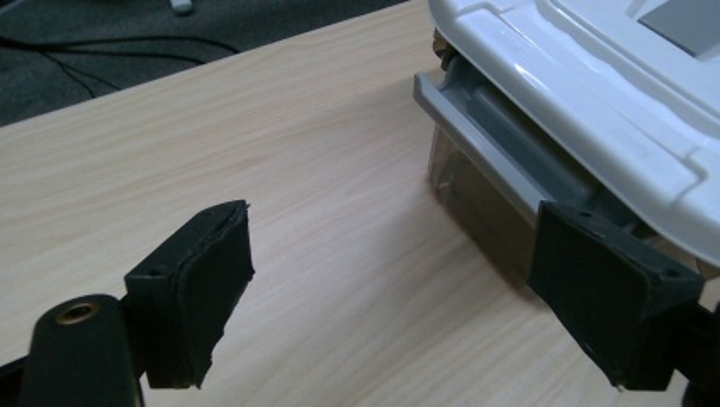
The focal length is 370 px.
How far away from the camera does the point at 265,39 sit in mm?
1314

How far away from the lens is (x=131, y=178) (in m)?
0.248

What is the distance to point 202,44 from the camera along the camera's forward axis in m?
1.284

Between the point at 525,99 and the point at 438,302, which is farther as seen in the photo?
the point at 438,302

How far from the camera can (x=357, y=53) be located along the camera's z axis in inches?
12.95

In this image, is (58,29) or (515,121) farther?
(58,29)

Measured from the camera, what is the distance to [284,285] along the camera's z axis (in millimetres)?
216

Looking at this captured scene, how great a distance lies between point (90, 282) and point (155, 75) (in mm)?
1206

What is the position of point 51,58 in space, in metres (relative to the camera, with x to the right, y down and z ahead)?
(-1.020, -0.482, 1.210)

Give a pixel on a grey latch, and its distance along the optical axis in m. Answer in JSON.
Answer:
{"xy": [484, 141], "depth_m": 0.147}

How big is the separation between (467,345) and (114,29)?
5.276 feet

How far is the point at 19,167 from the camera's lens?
0.248m

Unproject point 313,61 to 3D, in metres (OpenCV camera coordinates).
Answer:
(-0.041, -0.124, 0.320)

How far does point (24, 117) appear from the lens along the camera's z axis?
1075mm

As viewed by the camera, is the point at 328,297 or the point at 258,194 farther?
the point at 258,194

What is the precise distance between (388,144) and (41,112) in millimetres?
1287

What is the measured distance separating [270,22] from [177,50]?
34.6 cm

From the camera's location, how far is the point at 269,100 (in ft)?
0.959
